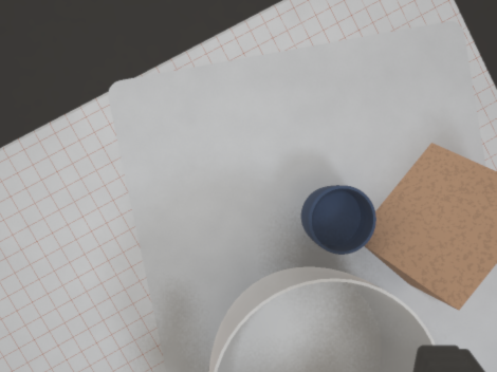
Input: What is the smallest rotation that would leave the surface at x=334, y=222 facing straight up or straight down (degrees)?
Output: ~0°
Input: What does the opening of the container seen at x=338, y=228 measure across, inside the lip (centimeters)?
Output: ~4.0 centimetres
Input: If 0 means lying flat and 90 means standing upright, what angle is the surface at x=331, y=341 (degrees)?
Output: ~0°
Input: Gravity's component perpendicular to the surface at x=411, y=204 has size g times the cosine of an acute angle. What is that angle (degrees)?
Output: ~48°
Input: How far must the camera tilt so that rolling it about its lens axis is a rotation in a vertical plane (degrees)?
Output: ~81°
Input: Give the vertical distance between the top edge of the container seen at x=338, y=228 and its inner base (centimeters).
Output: ~1.9 centimetres
